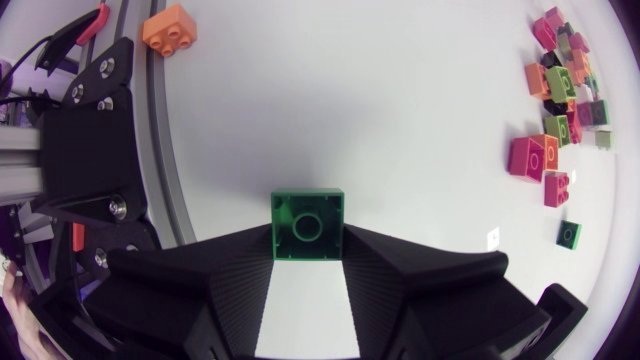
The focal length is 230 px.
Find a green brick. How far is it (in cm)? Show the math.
Pixel: (312, 223)
Opposite edges: (307, 189), (307, 259)
Size in pixels = 259 − 189 = 70 px
Real size ≈ 3.3 cm
Distance = focal length × real size / size in pixels = 230 × 3.3 / 70 = 10.8 cm
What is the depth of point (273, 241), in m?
0.096
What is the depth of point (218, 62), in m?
0.137
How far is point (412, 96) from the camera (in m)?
0.137
